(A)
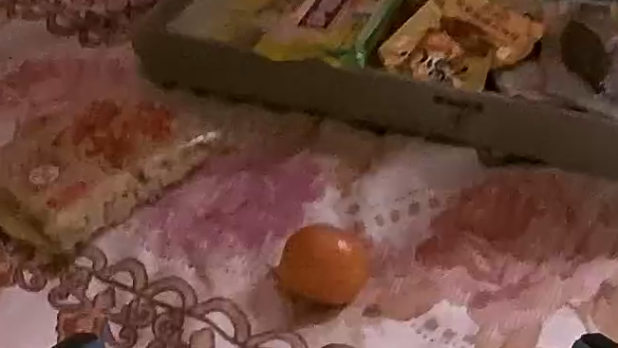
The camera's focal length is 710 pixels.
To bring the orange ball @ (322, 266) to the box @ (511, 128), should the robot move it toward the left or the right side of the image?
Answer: right
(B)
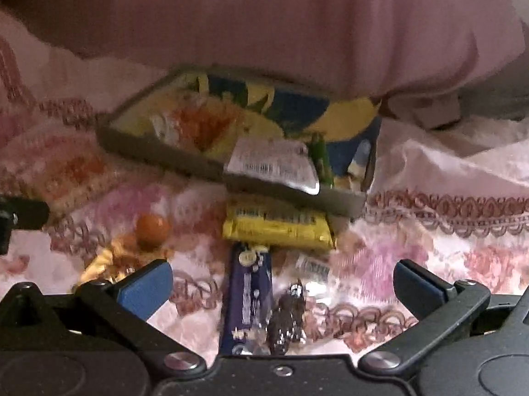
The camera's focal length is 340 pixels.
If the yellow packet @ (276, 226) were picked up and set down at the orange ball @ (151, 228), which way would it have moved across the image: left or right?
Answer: left
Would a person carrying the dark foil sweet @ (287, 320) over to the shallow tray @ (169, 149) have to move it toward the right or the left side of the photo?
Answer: left
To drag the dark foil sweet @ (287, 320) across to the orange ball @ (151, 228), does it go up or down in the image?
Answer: up
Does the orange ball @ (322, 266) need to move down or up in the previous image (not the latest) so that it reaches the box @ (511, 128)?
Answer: up
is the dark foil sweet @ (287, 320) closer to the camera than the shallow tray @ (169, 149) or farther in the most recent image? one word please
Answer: closer
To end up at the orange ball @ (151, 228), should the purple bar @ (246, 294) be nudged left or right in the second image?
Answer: left
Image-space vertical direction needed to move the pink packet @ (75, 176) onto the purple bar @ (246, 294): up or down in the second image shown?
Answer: down
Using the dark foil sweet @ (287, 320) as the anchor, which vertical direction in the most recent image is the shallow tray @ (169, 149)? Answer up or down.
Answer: up
